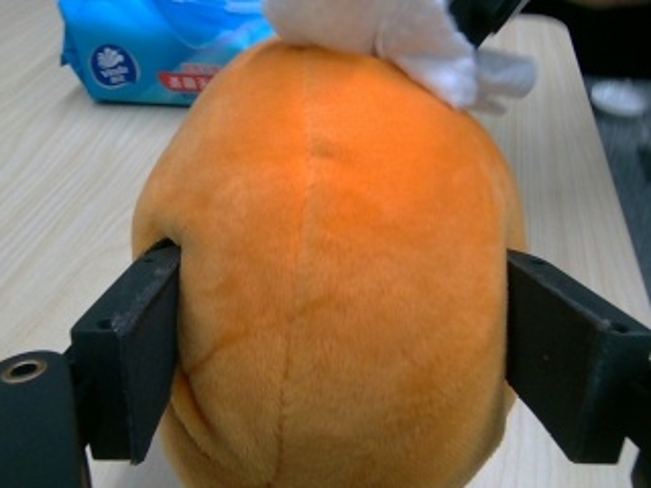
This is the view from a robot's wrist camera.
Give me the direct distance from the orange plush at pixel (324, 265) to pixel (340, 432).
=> Best guess: 2.6 centimetres.
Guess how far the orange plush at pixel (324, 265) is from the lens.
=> Roughly 6.9 centimetres from the viewpoint.
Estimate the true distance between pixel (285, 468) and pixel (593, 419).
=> 4.9 centimetres or so.
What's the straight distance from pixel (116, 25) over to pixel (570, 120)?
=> I get 29.3 centimetres.
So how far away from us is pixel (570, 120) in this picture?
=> About 29.2 centimetres.
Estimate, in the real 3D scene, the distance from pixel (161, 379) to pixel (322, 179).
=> Around 4.3 centimetres, point to point.
